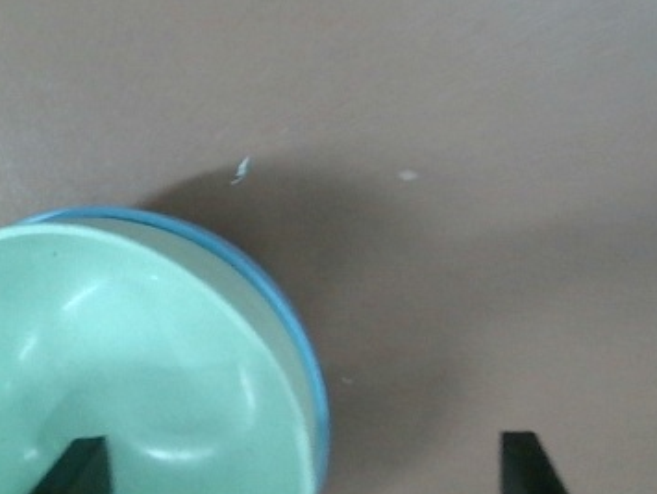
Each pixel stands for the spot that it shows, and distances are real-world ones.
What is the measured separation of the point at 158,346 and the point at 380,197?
0.10 metres

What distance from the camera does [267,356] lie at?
20.1 centimetres

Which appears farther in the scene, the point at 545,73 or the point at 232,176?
the point at 232,176

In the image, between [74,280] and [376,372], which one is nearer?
[74,280]

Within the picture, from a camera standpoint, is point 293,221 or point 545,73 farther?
point 293,221

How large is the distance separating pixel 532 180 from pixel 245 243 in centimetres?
10.6

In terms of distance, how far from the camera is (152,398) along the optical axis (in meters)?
0.26

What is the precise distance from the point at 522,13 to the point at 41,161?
0.18m

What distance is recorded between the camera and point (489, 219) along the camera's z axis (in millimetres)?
254

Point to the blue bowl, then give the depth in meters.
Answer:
(285,309), 0.220 meters

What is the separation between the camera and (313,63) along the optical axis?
0.816 ft

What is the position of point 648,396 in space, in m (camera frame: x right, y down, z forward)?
(0.117, 0.055, 0.261)

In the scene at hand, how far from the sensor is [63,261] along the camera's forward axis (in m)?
0.24

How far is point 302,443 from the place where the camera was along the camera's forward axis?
209 millimetres

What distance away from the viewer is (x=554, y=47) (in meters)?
0.24

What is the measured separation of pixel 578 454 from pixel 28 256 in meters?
0.20

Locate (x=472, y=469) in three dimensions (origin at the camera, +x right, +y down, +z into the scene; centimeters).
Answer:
(5.5, 8.3, 27.4)

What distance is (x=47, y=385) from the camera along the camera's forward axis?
10.03 inches
